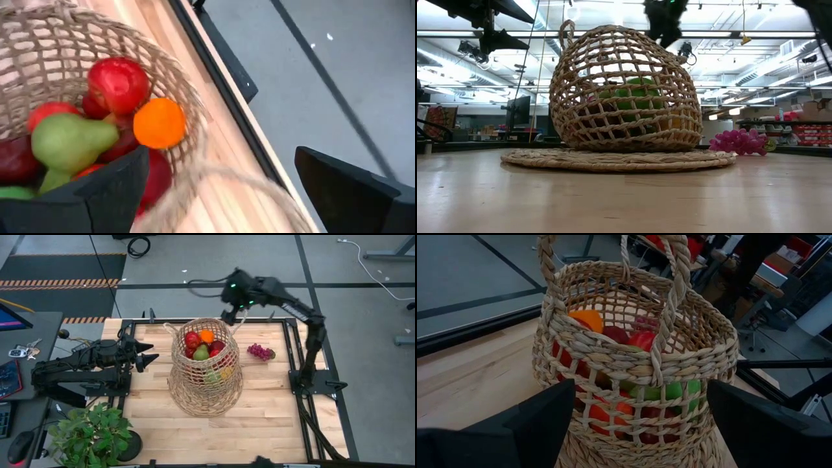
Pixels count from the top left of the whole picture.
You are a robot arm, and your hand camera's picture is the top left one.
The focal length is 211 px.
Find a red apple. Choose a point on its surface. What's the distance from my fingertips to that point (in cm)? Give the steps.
Where the fingertips would meet: pixel (225, 153), depth ≈ 10.9 cm
Red apple: pixel (118, 84), depth ≈ 27.3 cm
Ahead = object depth - fingertip depth = 27.3 - 10.9 = 16.4 cm
Right of the fingertips ≈ -12.4 cm
Down from the fingertips ≈ -6.1 cm
Total distance = √(ahead² + right² + down²) = √(16.4² + (-12.4)² + (-6.1)²) = 21.4 cm
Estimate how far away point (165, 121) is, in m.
0.281
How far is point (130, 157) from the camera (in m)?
0.090
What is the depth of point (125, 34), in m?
0.246
